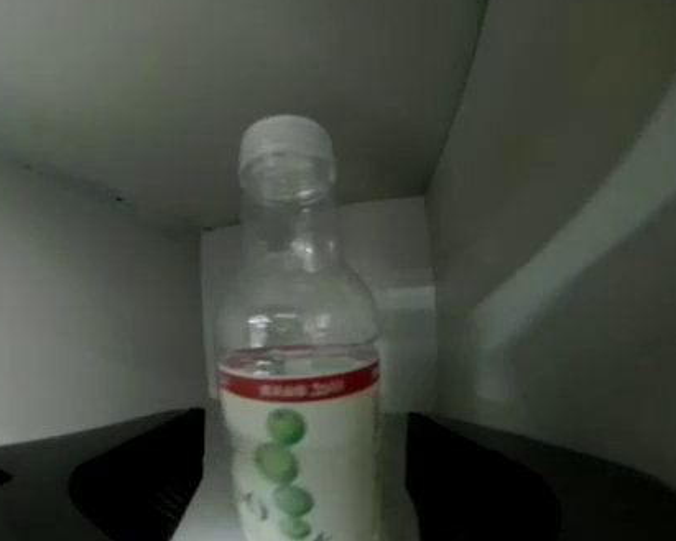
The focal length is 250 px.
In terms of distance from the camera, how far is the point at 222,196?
211 millimetres

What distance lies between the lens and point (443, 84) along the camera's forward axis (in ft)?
0.37

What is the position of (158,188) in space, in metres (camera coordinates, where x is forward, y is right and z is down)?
(0.173, -0.148, -0.073)

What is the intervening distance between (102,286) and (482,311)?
11.34 inches

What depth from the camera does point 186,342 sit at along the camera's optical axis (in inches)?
10.05

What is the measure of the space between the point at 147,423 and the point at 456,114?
0.21 metres

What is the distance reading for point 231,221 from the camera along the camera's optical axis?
0.885 feet

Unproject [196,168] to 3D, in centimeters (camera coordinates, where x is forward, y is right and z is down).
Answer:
(16.1, -10.3, -7.9)

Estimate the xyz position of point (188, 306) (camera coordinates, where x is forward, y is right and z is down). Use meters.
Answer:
(0.267, -0.183, 0.043)

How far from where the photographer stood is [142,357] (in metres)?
0.19

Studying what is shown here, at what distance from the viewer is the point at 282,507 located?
0.06 m

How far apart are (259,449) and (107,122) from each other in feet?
0.59

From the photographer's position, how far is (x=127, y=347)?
17.4 cm

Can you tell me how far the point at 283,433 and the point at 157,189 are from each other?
0.21 m

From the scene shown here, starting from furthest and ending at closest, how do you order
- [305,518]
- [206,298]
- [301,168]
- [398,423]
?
1. [206,298]
2. [398,423]
3. [301,168]
4. [305,518]

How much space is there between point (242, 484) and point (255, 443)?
0.076 ft

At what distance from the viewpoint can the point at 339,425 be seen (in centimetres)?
6.9

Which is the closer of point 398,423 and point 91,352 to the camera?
point 91,352

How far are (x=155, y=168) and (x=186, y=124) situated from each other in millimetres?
57

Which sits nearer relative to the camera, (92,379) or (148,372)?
(92,379)

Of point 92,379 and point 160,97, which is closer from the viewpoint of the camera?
point 160,97

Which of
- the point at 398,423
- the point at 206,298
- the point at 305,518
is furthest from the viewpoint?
the point at 206,298

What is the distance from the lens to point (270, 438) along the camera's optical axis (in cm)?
6.5
